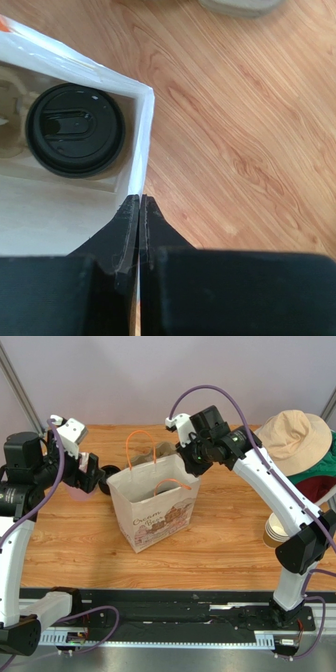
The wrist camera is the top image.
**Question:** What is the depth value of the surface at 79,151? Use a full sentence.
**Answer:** From the viewpoint of this photo, the surface at 79,151 is 9.9 inches away.

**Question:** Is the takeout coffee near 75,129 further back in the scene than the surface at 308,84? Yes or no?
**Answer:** no

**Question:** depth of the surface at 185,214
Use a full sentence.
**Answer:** From the lens, the surface at 185,214 is about 16.0 inches away.

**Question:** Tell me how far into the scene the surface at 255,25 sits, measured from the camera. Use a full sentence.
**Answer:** Judging by eye, the surface at 255,25 is 14.8 inches from the camera.

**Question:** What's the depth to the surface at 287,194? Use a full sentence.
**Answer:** The z-distance from the camera to the surface at 287,194 is 16.4 inches.

